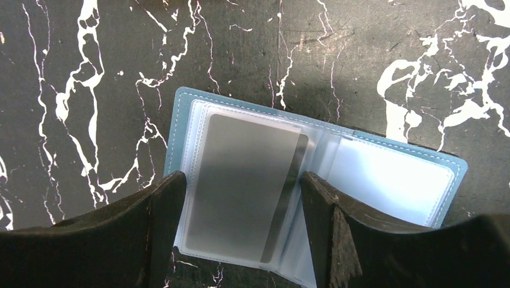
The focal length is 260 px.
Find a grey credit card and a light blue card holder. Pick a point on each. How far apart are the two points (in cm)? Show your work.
Grey credit card: pixel (250, 161), depth ~ 15.2 cm
Light blue card holder: pixel (245, 146), depth ~ 15.1 cm
Offset across the image ~ 0.9 cm
Depth offset = 15.2 - 15.1 = 0.1 cm
Straight-line distance = sqrt(offset across the image**2 + depth offset**2) = sqrt(0.9**2 + 0.1**2) = 0.9 cm
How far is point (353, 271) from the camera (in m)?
0.07
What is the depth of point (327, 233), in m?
0.10
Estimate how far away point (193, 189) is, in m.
0.16
